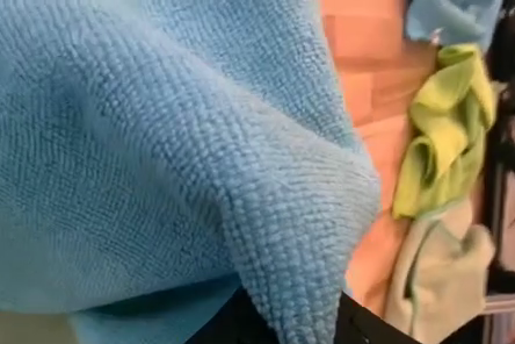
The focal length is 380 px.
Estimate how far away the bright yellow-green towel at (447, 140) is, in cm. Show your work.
Actual size: about 18.2 cm
Endpoints: (436, 208), (464, 44)
Size in pixels = sqrt((464 - 436)^2 + (208 - 44)^2) = 166 px
Depth = focal length * actual size / size in pixels = 380 * 18.2 / 166 = 41.7 cm
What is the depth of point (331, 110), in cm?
10.1
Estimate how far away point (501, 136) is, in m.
0.566
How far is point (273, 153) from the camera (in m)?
0.077
